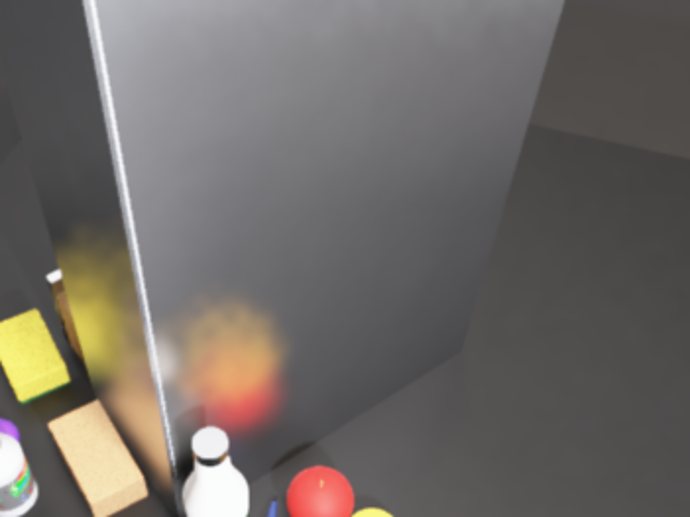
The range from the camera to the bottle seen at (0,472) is 87.9 centimeters.
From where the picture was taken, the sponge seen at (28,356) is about 103.1 centimeters away.
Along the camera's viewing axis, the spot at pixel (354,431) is 104.1 centimeters out.
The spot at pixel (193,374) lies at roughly 76.7 centimeters from the camera.
